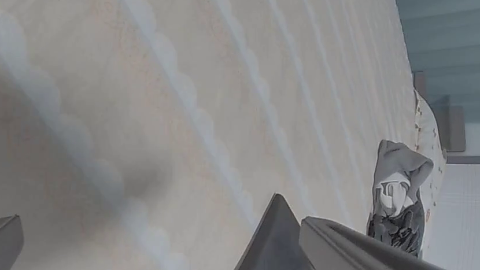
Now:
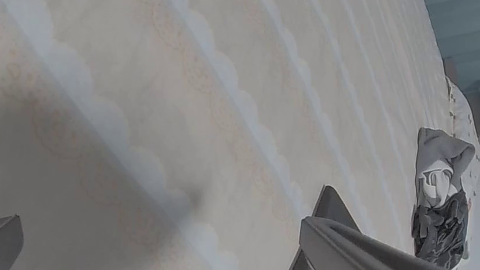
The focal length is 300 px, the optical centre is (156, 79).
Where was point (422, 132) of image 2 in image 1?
[383, 144]
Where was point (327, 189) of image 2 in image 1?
[276, 197]
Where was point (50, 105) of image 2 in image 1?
[23, 122]
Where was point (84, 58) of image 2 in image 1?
[55, 80]
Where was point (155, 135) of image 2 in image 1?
[115, 148]
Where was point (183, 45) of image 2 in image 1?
[147, 67]
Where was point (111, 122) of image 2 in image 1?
[76, 137]
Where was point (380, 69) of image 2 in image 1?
[343, 85]
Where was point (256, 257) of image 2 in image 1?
[204, 257]
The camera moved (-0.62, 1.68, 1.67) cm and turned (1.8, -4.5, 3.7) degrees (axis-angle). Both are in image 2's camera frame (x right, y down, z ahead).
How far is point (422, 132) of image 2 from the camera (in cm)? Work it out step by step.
Match in image 1: (383, 144)
Lens distortion: too large to triangulate
Estimated depth ≈ 50.1 cm
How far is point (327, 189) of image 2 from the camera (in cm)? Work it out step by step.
Match in image 1: (276, 197)
Lens distortion: too large to triangulate
Estimated depth ≈ 22.4 cm
